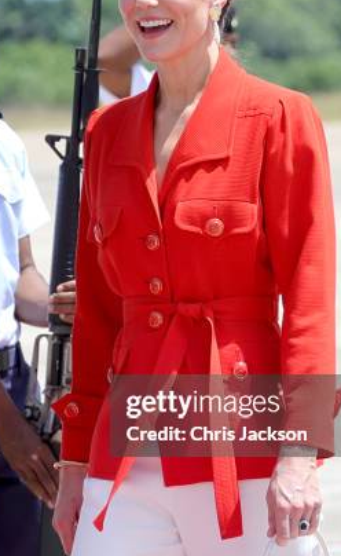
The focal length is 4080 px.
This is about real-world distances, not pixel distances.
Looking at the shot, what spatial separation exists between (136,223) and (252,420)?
1.49ft

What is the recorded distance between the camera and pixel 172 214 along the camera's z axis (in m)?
7.95

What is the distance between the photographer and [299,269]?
7.76 meters

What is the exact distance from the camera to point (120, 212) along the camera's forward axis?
810cm

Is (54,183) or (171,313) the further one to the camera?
(54,183)

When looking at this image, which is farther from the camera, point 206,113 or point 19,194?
point 19,194

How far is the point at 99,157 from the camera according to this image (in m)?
8.37

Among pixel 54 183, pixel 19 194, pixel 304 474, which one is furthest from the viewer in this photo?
pixel 54 183

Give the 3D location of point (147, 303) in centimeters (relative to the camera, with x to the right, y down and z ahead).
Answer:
(-4, 5, 809)

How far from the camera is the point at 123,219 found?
811 cm

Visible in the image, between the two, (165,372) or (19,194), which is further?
(19,194)

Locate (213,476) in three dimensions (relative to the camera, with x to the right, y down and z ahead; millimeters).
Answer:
(83, 380, 7820)

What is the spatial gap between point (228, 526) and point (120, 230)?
691mm

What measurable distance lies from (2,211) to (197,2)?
226 cm

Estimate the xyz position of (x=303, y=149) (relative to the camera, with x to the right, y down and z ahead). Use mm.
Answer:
(254, -246, 7803)

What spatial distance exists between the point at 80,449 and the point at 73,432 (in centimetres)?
4

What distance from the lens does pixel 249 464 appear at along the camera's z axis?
7851 mm

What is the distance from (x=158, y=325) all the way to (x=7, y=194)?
90.5 inches

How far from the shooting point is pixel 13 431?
975 cm

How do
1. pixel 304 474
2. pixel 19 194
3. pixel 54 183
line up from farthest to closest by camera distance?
pixel 54 183 > pixel 19 194 > pixel 304 474

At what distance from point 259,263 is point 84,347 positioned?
2.36 ft

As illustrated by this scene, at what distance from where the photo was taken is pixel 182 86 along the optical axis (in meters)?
8.24

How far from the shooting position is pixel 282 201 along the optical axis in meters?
7.80
